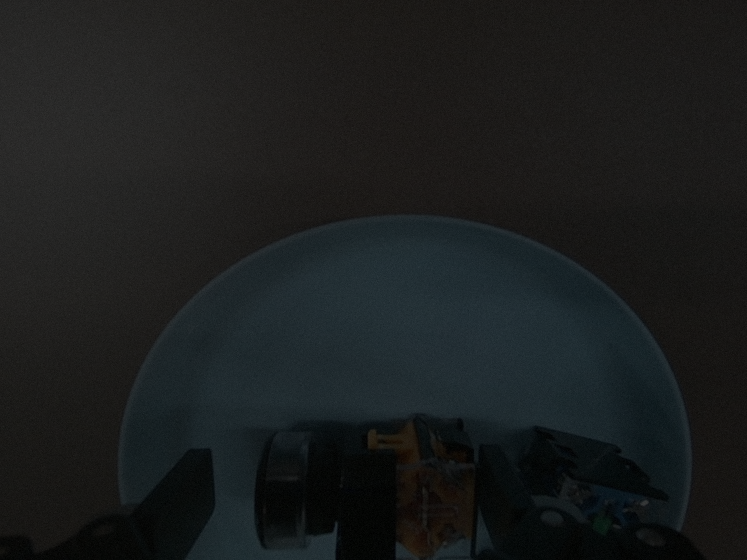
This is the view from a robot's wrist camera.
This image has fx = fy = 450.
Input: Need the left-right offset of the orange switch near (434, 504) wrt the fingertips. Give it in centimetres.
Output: Right: 2.8 centimeters
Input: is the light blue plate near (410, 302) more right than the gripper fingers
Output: Yes
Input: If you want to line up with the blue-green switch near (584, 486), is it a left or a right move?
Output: Right
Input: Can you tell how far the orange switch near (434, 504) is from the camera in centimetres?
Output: 13.5 centimeters
